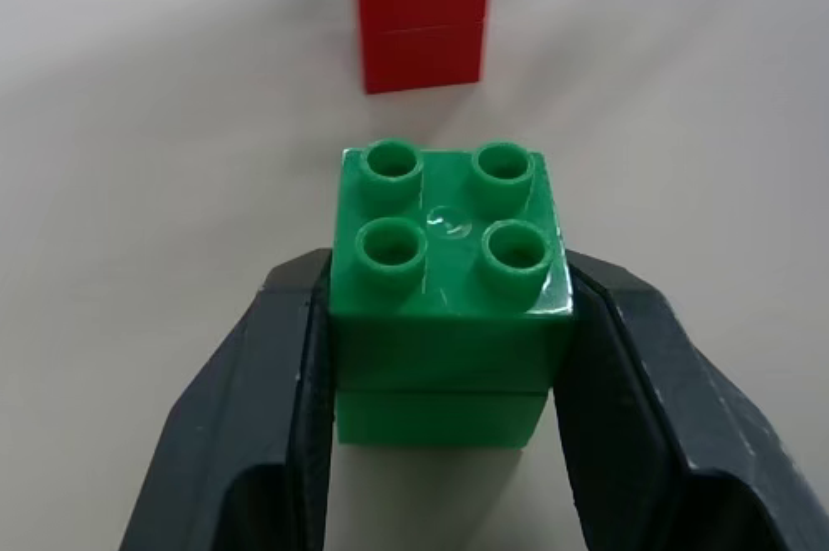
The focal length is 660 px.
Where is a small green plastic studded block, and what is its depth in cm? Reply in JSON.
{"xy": [451, 281], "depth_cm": 8.4}
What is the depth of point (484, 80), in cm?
17.6
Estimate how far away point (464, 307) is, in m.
0.081
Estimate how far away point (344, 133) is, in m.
0.168
